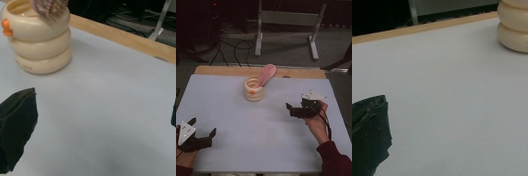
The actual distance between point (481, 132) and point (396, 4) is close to 165.5 cm.
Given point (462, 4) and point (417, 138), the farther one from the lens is point (462, 4).
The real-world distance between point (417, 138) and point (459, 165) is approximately 5.0 cm.
